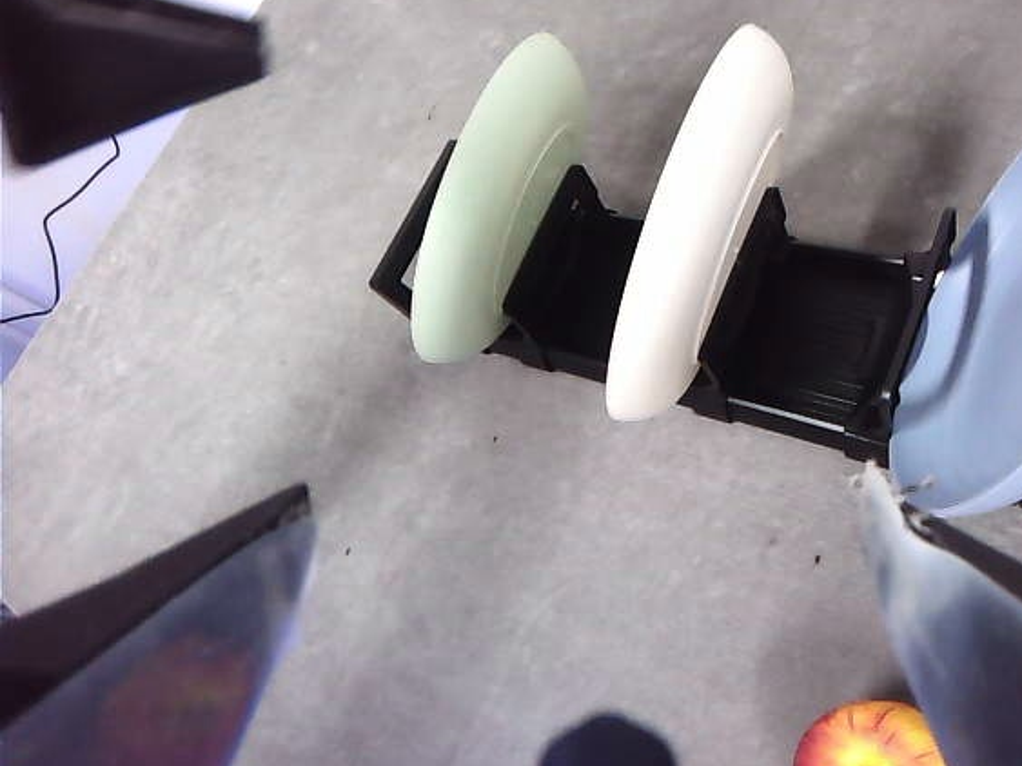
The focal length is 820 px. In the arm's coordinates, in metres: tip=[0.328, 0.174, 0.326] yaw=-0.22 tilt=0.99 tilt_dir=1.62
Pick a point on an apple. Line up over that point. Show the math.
Apple: at (872, 750)
Going straight down, the gripper lands at: (820, 731)
Error right in the picture ≈ 0.019 m
Error up in the picture ≈ -0.008 m
Picture right, in the arm's axes = (cos(yaw), sin(yaw)) = (cos(-0.22), sin(-0.22)) = (0.976, -0.218)
Picture up, in the arm's axes = (-sin(yaw), cos(yaw)) = (0.218, 0.976)
Move = error right × picture right + error up × picture up = 0.019 × (0.976, -0.218) + (-0.008) × (0.218, 0.976) = (0.017, -0.012) m
Target = tip + move = (0.328, 0.174) + (0.017, -0.012) = (0.345, 0.162) m
Length of the move = √(0.017² + (-0.012)²) = 0.021 m
Lined up to begin with (within 0.02 m)? 0.021 ≥ 0.02, so no
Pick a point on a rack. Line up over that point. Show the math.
Rack: at (817, 343)
Going straight down, the gripper lands at: (820, 731)
Error right in the picture ≈ 0.023 m
Error up in the picture ≈ 0.202 m
Picture right, in the arm's axes = (cos(yaw), sin(yaw)) = (cos(-0.22), sin(-0.22)) = (0.976, -0.218)
Picture up, in the arm's axes = (-sin(yaw), cos(yaw)) = (0.218, 0.976)
Move = error right × picture right + error up × picture up = 0.023 × (0.976, -0.218) + 0.202 × (0.218, 0.976) = (0.066, 0.192) m
Target = tip + move = (0.328, 0.174) + (0.066, 0.192) = (0.394, 0.366) m
Length of the move = √(0.066² + 0.192²) = 0.203 m
Lined up to begin with (within 0.02 m)? 0.203 ≥ 0.02, so no
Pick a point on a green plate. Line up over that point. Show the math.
Green plate: at (500, 189)
Going straight down, the gripper lands at: (820, 731)
Error right in the picture ≈ -0.105 m
Error up in the picture ≈ 0.231 m
Picture right, in the arm's axes = (cos(yaw), sin(yaw)) = (cos(-0.22), sin(-0.22)) = (0.976, -0.218)
Picture up, in the arm's axes = (-sin(yaw), cos(yaw)) = (0.218, 0.976)
Move = error right × picture right + error up × picture up = -0.105 × (0.976, -0.218) + 0.231 × (0.218, 0.976) = (-0.052, 0.248) m
Target = tip + move = (0.328, 0.174) + (-0.052, 0.248) = (0.276, 0.422) m
Length of the move = √((-0.052)² + 0.248²) = 0.253 m
Lined up to begin with (within 0.02 m)? 0.253 ≥ 0.02, so no
